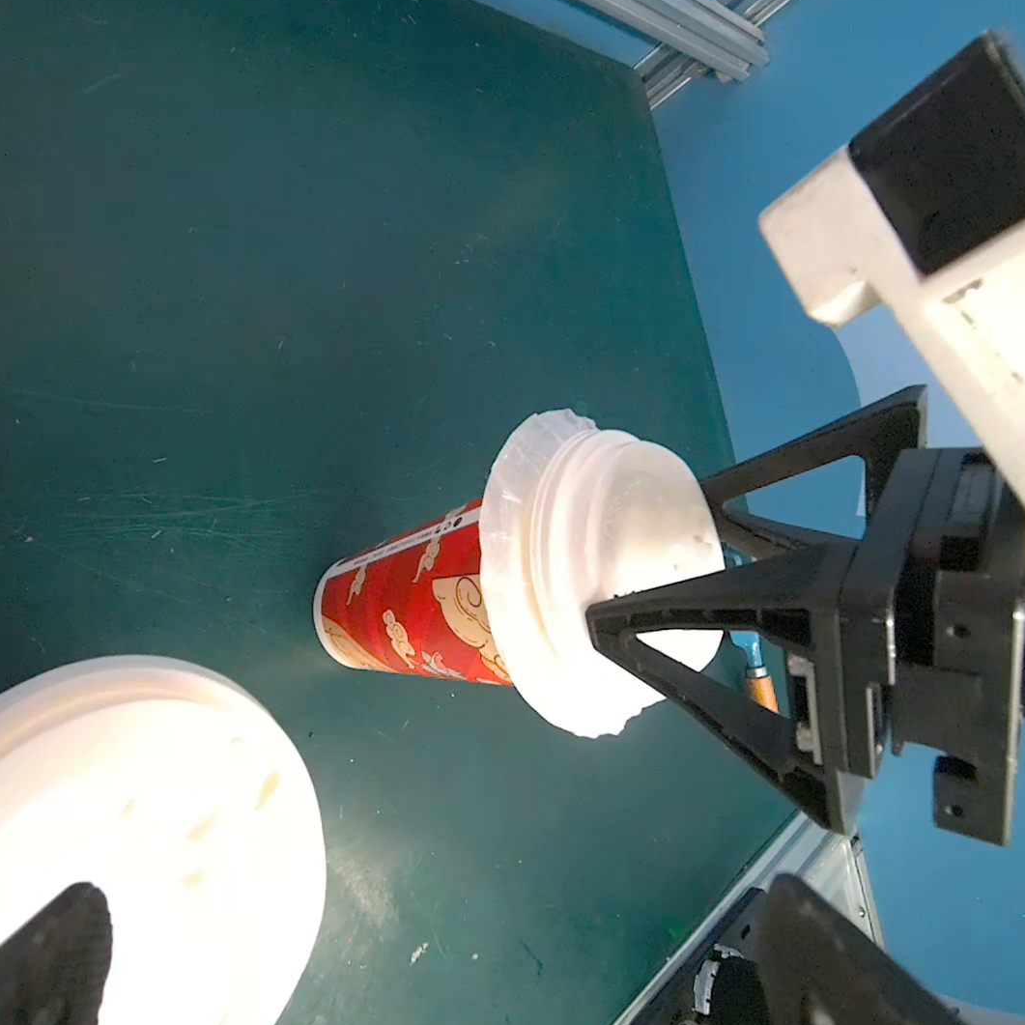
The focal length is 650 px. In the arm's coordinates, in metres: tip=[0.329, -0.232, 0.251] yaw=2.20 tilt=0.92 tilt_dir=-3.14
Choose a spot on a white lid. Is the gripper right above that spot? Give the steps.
White lid: pixel (120, 776)
Where the gripper would land: (261, 819)
Offset right in the image ≈ -0.030 m
Offset up in the image ≈ 0.010 m
Image right, in the arm's axes = (cos(yaw), sin(yaw)) = (cos(2.20), sin(2.20)) = (-0.589, 0.808)
Image up, in the arm's axes = (-sin(yaw), cos(yaw)) = (-0.808, -0.589)
Move = offset right * image right + offset up * image up = -0.030 * (-0.589, 0.808) + 0.010 * (-0.808, -0.589) = (0.010, -0.030) m
Goal = tip + move = (0.329, -0.232) + (0.010, -0.030) = (0.339, -0.262) m
Length of the move = sqrt(0.010^2 + (-0.030)^2) = 0.032 m
Lined up (within 0.02 m)? 0.032 >= 0.02, so no
